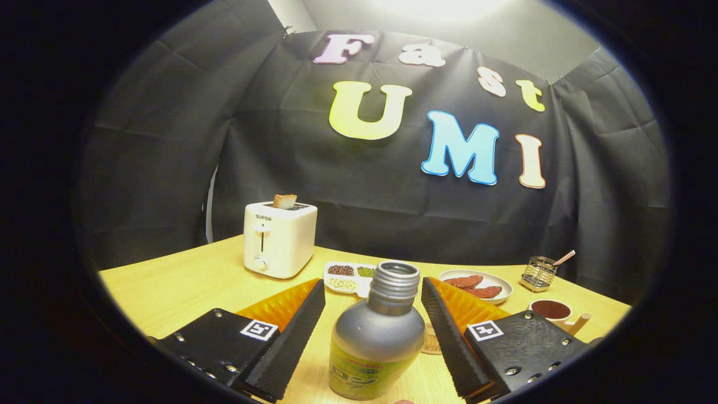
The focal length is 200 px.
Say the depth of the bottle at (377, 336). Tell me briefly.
The camera is 0.089 meters from the bottle at (377, 336).

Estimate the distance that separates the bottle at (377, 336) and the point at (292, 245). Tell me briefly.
Just about 0.306 meters.

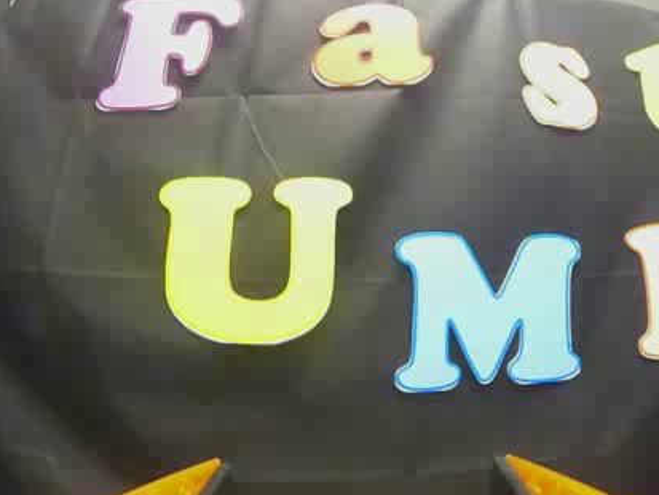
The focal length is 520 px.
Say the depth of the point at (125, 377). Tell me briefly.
The camera is 0.760 meters from the point at (125, 377).

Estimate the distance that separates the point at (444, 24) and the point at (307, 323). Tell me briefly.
Just about 0.755 meters.

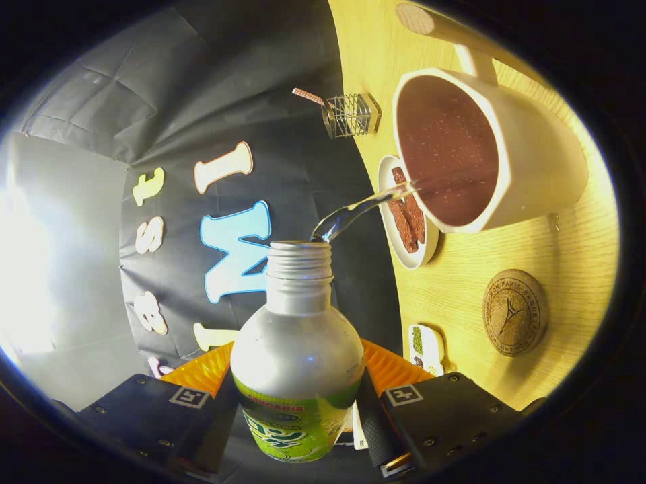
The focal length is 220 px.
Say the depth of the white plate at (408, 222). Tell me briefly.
The camera is 0.324 meters from the white plate at (408, 222).

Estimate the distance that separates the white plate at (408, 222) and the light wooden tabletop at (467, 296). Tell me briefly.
Just about 0.164 meters.

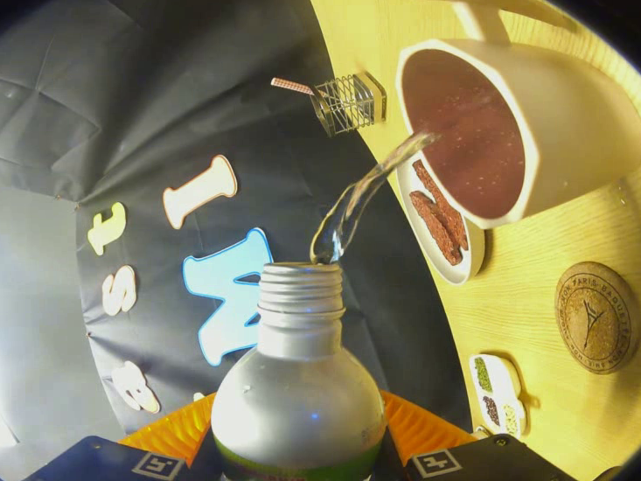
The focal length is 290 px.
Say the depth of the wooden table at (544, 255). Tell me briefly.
The camera is 0.166 meters from the wooden table at (544, 255).

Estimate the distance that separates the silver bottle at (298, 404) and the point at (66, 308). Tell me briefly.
Just about 1.549 meters.

